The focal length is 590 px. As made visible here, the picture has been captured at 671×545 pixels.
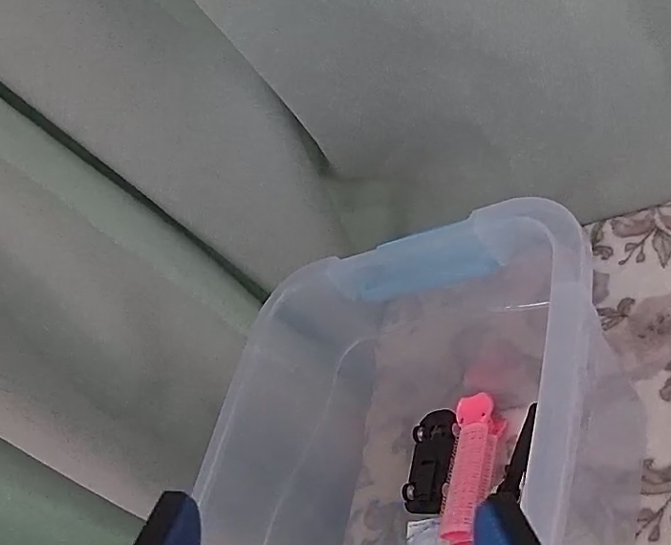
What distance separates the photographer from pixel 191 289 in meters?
0.398

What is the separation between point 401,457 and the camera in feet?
1.360

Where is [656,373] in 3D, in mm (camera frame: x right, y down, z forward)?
(198, 57, 320)

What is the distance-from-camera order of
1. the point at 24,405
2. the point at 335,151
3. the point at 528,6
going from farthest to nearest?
the point at 335,151
the point at 24,405
the point at 528,6

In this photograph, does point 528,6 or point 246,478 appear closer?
point 528,6

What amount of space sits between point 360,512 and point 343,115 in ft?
0.922

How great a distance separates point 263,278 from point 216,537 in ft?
0.666

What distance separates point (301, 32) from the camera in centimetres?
29.5

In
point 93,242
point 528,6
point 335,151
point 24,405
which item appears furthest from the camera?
point 335,151

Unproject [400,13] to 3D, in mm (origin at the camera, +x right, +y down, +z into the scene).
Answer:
(33, -132, 277)

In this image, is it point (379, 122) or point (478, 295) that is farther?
point (379, 122)

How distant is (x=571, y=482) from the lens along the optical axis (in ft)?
0.557

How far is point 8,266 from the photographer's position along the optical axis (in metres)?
0.322

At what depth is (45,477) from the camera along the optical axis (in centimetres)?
35.8

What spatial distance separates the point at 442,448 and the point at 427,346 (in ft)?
0.232

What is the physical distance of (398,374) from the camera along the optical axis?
418 mm

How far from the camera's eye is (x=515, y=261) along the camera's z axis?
0.868 ft

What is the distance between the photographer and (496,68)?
29.9 centimetres

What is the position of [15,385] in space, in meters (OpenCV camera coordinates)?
(-0.193, 0.064, 0.312)

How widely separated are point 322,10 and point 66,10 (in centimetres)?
15.7

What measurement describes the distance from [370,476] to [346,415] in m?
0.057

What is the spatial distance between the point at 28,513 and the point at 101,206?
0.733 ft

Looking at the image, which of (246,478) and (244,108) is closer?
(246,478)
